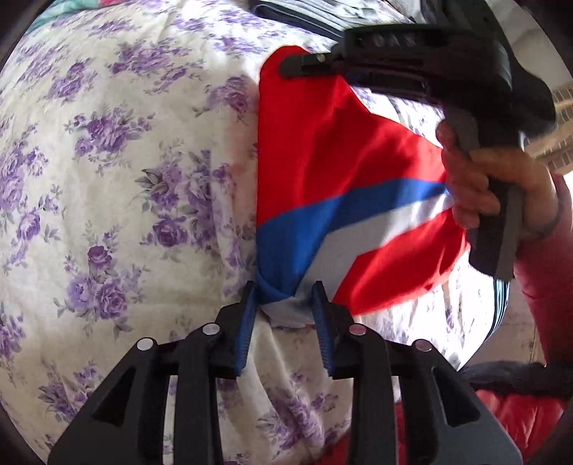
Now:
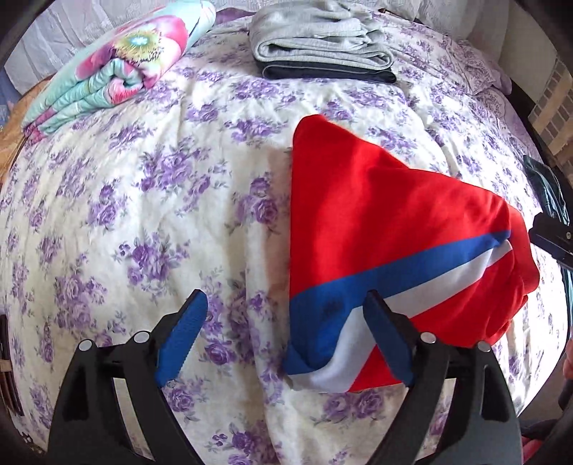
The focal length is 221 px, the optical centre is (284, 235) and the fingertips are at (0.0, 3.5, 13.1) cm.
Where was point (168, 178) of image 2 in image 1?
[143, 65]
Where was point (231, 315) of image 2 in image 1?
[190, 186]
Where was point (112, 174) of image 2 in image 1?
[87, 54]
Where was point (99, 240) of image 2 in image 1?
[54, 111]
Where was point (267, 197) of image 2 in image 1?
[241, 92]
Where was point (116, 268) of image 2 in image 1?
[65, 138]
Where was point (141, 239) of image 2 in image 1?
[100, 113]
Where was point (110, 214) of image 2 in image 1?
[74, 88]
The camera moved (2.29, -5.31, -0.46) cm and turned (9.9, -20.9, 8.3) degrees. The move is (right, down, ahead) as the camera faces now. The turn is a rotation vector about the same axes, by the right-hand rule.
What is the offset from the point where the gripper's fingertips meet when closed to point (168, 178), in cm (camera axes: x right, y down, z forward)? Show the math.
In image 1: (143, 65)
Lens distortion: too large to triangulate
Depth ≈ 18.2 cm
Right of the camera ≈ -10.9 cm
Down from the camera ≈ -5.3 cm
From the fingertips = (right, down, depth) − fingertips = (-10.9, -5.3, 18.2) − (0.0, 3.5, 13.1) = (-10.9, -8.8, 5.1) cm
Is that point where the fingertips would close? no
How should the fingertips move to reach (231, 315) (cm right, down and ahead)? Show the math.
In image 1: (190, 186)
Lens distortion: too large to triangulate
Depth ≈ 13.9 cm
Right of the camera ≈ -3.6 cm
Down from the camera ≈ 5.4 cm
From the fingertips = (right, down, depth) − fingertips = (-3.6, 5.4, 13.9) − (0.0, 3.5, 13.1) = (-3.6, 1.9, 0.8) cm
Is that point where the fingertips would close? no
